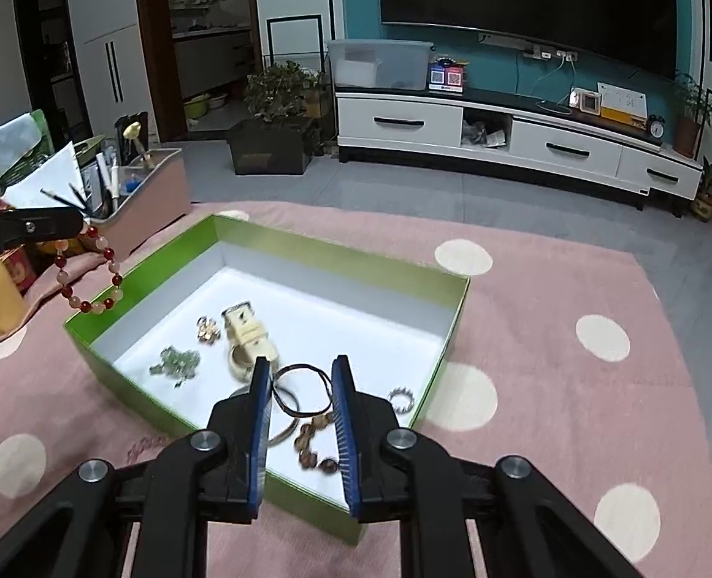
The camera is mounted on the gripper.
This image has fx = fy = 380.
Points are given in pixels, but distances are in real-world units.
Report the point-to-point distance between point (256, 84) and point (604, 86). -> 189 centimetres
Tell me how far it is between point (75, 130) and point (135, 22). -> 190 centimetres
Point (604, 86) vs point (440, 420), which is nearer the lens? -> point (440, 420)
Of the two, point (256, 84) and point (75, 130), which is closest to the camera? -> point (256, 84)
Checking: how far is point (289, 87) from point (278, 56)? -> 30 centimetres
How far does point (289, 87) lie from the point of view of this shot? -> 173 centimetres
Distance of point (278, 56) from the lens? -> 182 centimetres
